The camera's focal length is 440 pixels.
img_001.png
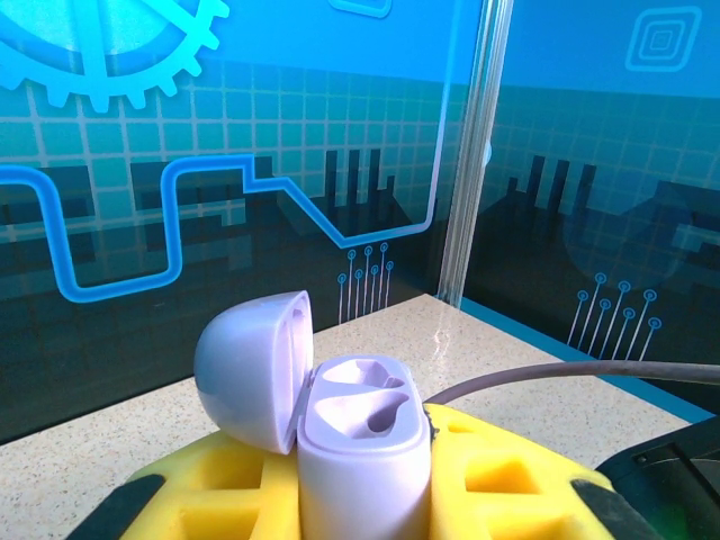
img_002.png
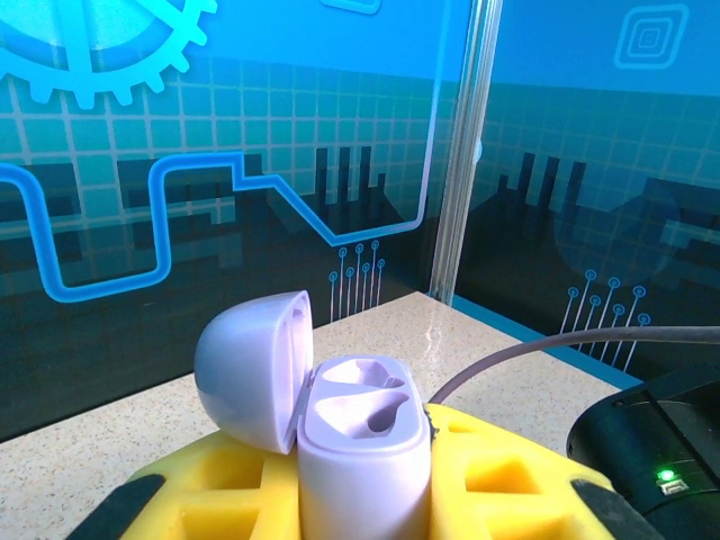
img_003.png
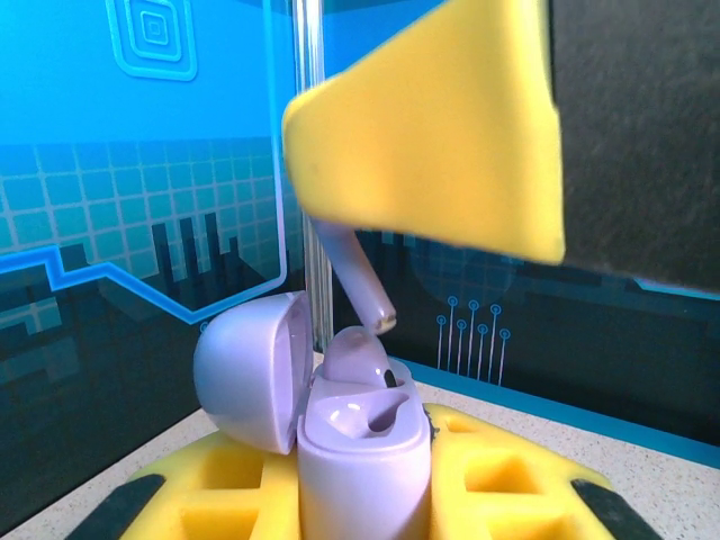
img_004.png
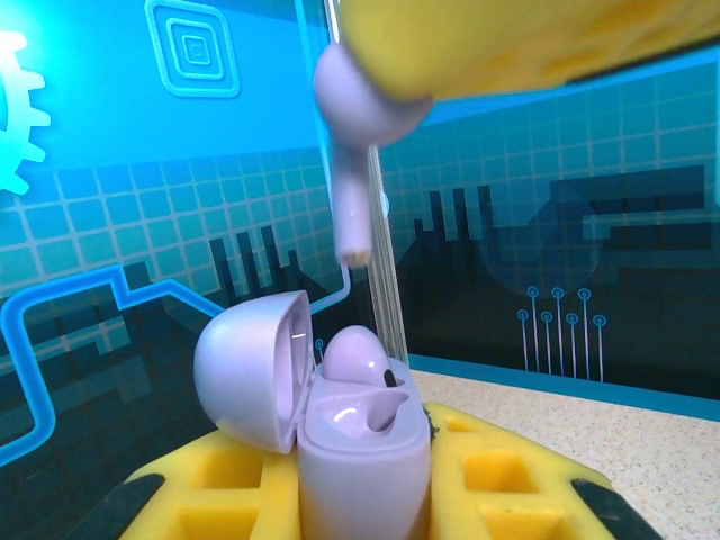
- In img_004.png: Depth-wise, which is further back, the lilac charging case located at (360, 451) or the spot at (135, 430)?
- Farther: the spot at (135, 430)
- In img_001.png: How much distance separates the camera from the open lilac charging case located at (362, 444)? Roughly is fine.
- It's roughly 6 centimetres from the lens.
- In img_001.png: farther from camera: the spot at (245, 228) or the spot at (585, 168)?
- The spot at (585, 168) is the more distant one.
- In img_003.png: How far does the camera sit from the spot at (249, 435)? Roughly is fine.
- I'd estimate 6 centimetres.
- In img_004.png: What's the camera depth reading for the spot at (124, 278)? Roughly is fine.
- Approximately 49 centimetres.
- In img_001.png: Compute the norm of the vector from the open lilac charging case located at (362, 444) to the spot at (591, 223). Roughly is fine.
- Somewhere around 74 centimetres.
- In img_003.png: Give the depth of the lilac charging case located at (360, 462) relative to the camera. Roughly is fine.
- I'd say 6 centimetres.
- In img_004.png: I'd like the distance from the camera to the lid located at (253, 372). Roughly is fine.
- Maybe 7 centimetres.
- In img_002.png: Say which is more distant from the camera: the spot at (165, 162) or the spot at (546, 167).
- The spot at (546, 167), by depth.
